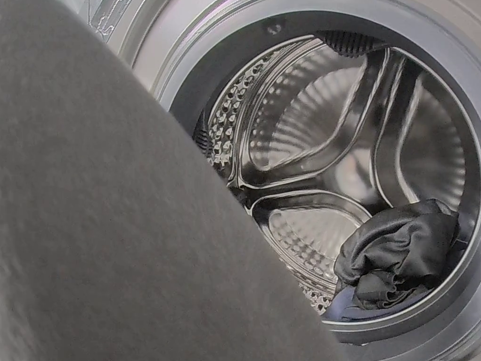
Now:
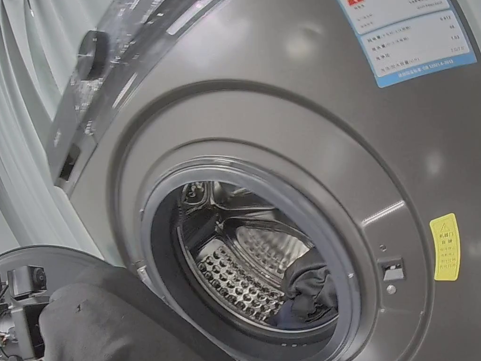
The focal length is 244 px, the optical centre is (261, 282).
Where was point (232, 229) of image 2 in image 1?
[265, 213]
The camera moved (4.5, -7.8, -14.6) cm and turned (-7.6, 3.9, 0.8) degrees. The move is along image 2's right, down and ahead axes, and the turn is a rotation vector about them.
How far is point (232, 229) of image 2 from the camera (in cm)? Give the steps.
Same point in image 1: (265, 213)
Lens distortion: small
Corrected for the turn = (265, 213) rotated by (7.6, -3.9, -0.8) degrees = (247, 176)
Shift in y = 176 − 229 = -53 px
Pixels from centre = 176 − 282 = -106 px
Depth = (focal length × move down − pixels from centre × move ahead) / shift = (244 × (-7.8) − (-106) × (-14.6)) / (-53) = (-1903.2 − 1547.6) / (-53) = -3450.8 / (-53) = 65.1 cm
